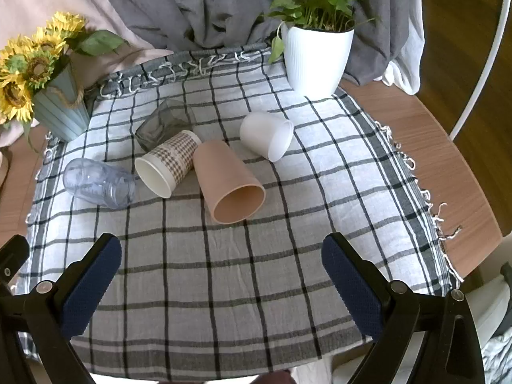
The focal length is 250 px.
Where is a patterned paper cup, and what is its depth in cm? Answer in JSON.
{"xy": [163, 168], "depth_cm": 32.7}
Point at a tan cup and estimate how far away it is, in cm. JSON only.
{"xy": [231, 190], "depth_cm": 28.3}
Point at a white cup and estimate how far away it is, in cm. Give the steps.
Position in the image: (264, 132)
Edge pixels: (255, 151), (277, 114)
Apparent size = √((277 - 255)² + (151 - 114)²) = 43 px
True size ≈ 6.6 cm
Distance = focal length · true size / apparent size = 250 · 6.6 / 43 = 38.4 cm
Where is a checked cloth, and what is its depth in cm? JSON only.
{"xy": [202, 299], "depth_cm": 27.6}
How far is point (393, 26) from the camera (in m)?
0.359
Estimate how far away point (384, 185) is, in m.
0.327
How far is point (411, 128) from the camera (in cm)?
39.3
